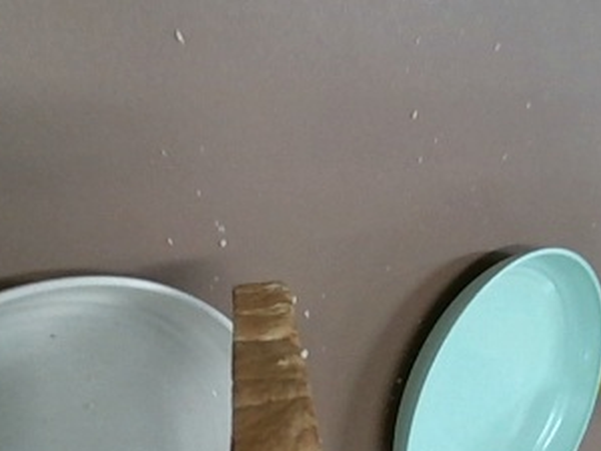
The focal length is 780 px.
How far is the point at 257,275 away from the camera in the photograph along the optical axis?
0.336 meters

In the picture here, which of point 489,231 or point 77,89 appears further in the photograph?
point 489,231

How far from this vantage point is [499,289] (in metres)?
0.445

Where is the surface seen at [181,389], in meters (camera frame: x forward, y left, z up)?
(0.309, 0.048, -0.066)

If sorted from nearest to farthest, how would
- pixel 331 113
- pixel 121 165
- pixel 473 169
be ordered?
pixel 121 165 < pixel 331 113 < pixel 473 169

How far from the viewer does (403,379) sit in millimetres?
419

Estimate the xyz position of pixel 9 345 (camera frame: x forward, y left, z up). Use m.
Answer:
(0.260, 0.097, -0.040)

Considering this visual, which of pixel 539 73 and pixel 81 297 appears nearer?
pixel 81 297

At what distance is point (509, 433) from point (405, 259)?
0.586ft

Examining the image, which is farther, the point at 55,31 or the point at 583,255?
the point at 583,255

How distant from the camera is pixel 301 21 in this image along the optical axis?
1.062 ft

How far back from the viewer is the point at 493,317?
17.82 inches

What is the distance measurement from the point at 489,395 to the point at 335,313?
0.512 feet

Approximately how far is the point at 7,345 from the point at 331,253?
0.506 feet

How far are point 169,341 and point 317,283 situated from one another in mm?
87

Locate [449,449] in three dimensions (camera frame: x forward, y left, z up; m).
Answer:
(0.455, -0.090, -0.135)

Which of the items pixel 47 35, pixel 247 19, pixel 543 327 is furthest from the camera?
pixel 543 327

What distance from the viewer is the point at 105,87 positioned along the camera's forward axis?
27.5cm

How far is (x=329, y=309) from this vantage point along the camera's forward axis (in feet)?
1.212

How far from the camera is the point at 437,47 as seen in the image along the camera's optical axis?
381mm

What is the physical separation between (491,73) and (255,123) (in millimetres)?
156

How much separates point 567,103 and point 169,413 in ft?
0.998

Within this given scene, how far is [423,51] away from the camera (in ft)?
1.231
